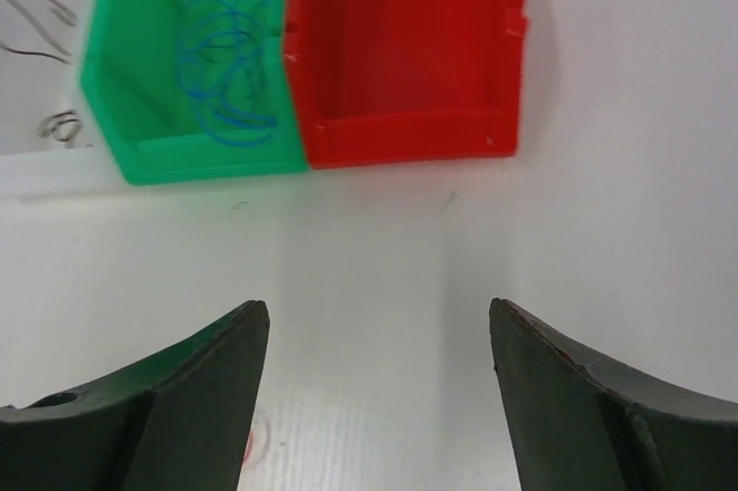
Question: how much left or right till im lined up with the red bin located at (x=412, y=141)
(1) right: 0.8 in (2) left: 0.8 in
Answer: (1)

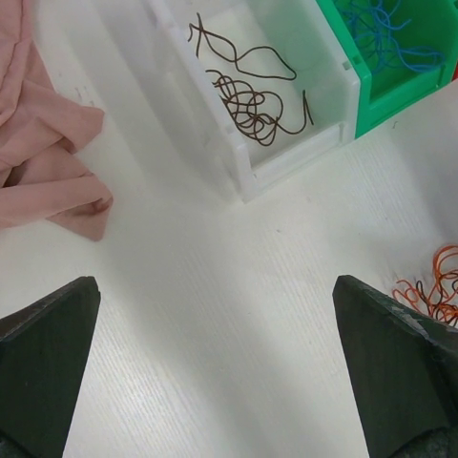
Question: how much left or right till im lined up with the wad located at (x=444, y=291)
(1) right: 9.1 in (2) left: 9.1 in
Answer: (1)

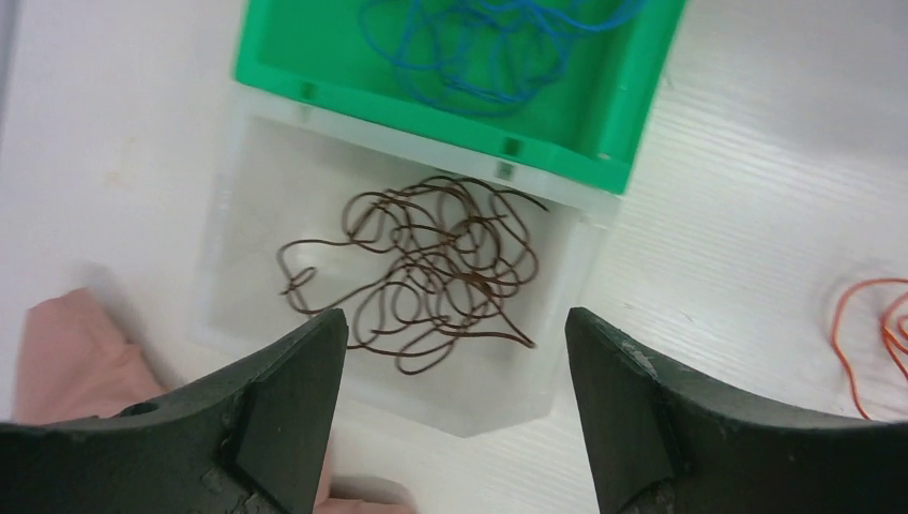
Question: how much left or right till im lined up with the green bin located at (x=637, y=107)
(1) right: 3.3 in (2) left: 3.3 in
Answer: (1)

